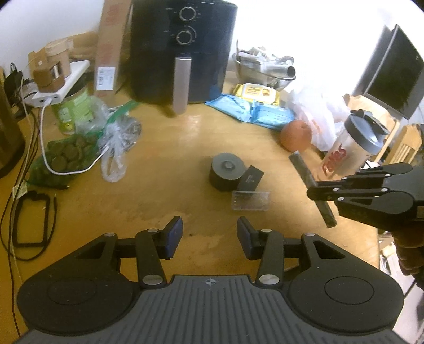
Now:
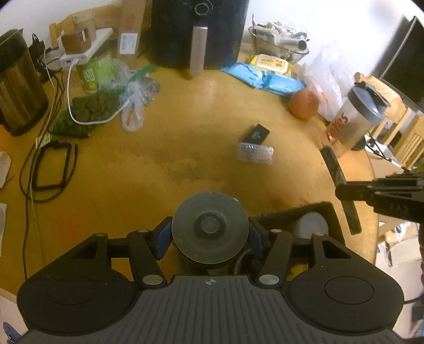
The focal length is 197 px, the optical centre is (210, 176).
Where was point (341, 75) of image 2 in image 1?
[331, 99]
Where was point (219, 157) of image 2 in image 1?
[211, 207]
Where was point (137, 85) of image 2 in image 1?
[116, 127]
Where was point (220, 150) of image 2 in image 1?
[212, 200]
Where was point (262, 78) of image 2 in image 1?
[250, 110]
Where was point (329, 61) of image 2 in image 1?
[319, 86]
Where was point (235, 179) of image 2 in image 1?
[231, 231]
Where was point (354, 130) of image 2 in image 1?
[352, 161]
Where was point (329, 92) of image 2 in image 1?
[321, 119]
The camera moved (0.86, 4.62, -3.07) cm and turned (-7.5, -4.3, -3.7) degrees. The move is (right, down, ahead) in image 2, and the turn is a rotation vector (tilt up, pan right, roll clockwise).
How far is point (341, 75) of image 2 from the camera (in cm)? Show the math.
Match in image 1: (331, 99)
Lens distortion: too large to triangulate
Depth by eye ≈ 44.1 cm
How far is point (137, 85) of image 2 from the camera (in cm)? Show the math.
Match in image 1: (116, 127)
Lens distortion: too large to triangulate
Depth by eye ≈ 38.4 cm
